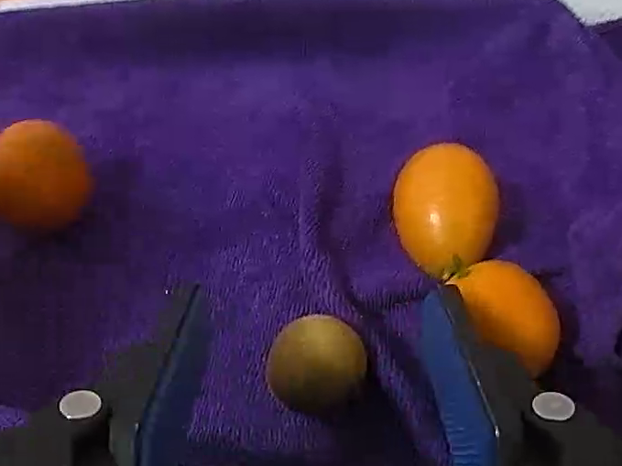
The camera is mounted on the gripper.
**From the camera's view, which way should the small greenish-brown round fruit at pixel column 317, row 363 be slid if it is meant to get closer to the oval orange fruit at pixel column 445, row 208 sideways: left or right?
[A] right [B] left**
A

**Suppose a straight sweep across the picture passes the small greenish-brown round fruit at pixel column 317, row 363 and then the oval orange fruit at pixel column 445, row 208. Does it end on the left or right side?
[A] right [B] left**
A

